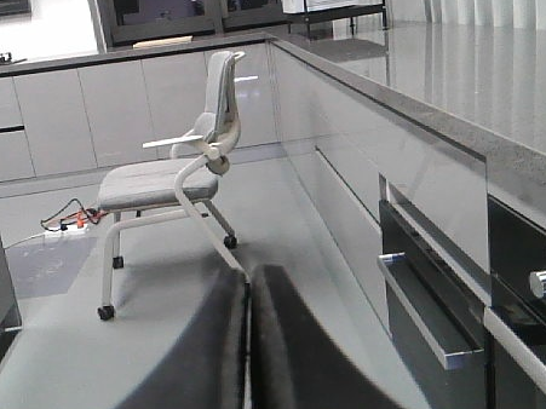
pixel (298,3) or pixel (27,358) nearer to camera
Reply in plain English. Pixel (27,358) is nearer the lens.
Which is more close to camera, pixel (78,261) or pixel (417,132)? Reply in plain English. The nearer one is pixel (417,132).
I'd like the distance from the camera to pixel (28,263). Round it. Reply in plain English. I'd say 2.6 meters.
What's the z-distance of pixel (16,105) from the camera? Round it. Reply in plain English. Approximately 3.8 meters.
